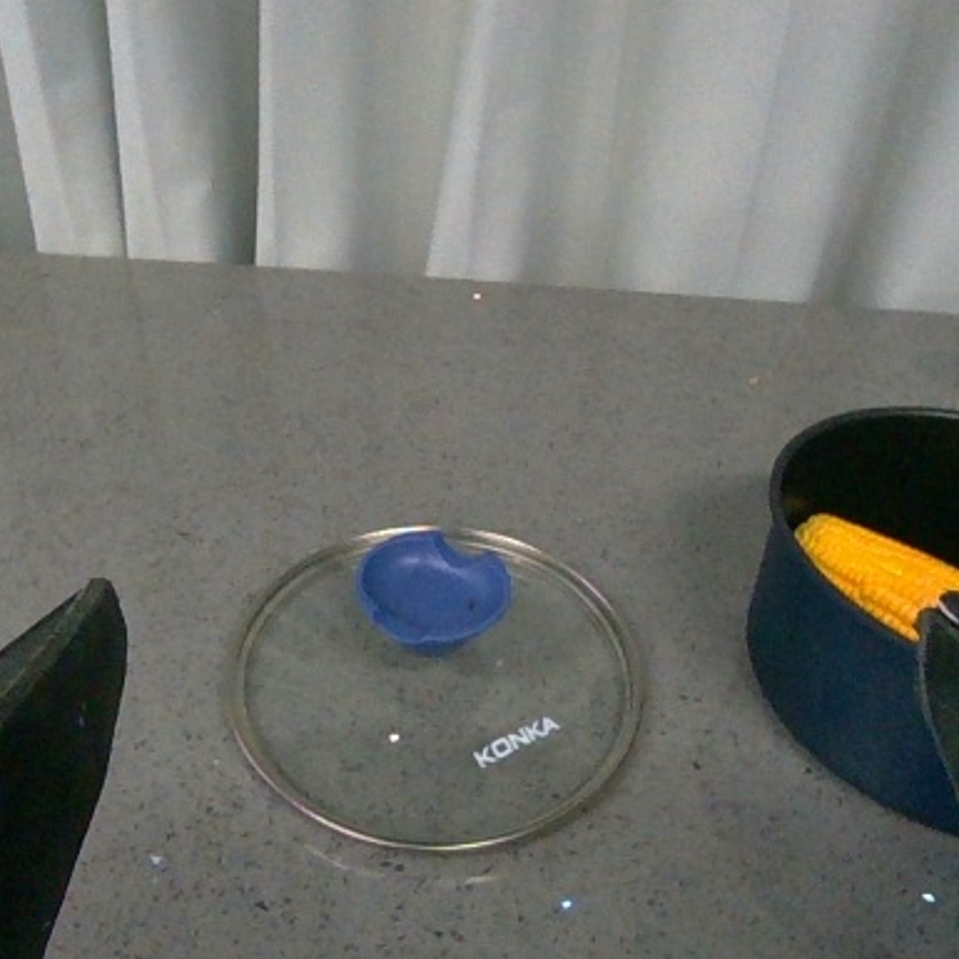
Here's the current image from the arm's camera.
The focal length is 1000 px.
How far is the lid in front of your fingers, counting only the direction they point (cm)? 21.9 cm.
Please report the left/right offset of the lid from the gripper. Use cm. 0.2 cm left.
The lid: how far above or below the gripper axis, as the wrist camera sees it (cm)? 23.0 cm down.
